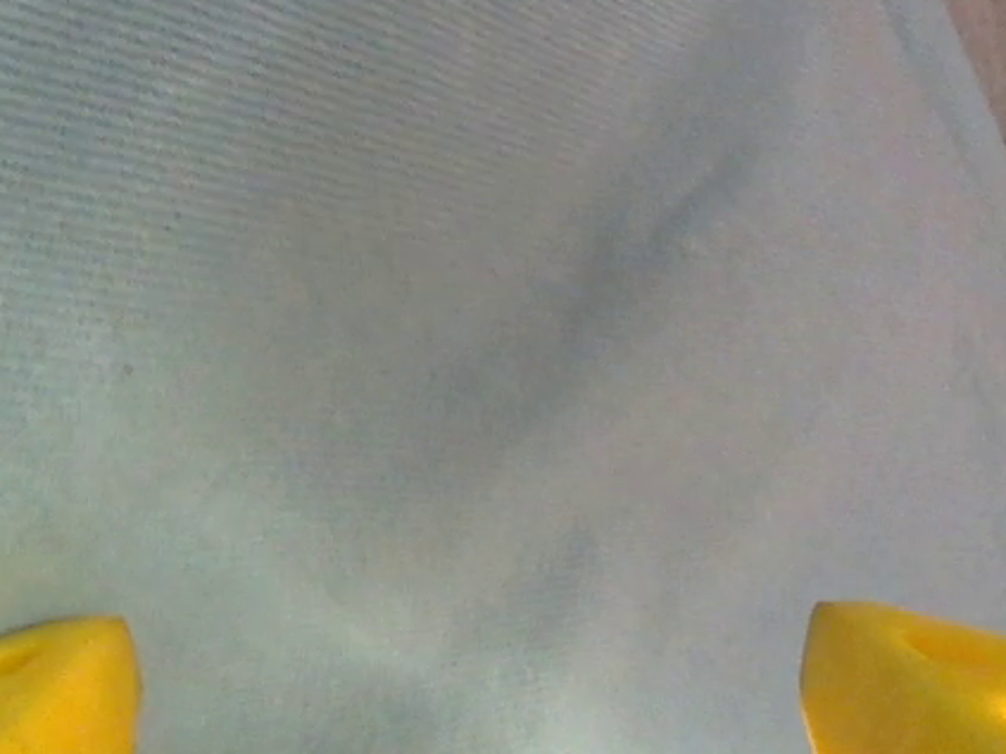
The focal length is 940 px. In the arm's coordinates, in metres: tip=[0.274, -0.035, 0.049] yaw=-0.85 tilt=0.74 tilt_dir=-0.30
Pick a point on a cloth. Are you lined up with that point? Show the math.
Cloth: at (386, 217)
Going straight down, the gripper lands at: (295, 560)
Offset right in the image ≈ 0.015 m
Offset up in the image ≈ 0.044 m
Image right, in the arm's axes = (cos(yaw), sin(yaw)) = (cos(-0.85), sin(-0.85)) = (0.660, -0.751)
Image up, in the arm's axes = (-sin(yaw), cos(yaw)) = (0.751, 0.660)
Move = offset right × image right + offset up × image up = 0.015 × (0.660, -0.751) + 0.044 × (0.751, 0.660) = (0.043, 0.018) m
New position = tip + move = (0.274, -0.035) + (0.043, 0.018) = (0.317, -0.017) m
Length of the move = √(0.043² + 0.018²) = 0.047 m
Lined up (within 0.02 m)? 0.047 ≥ 0.02, so no
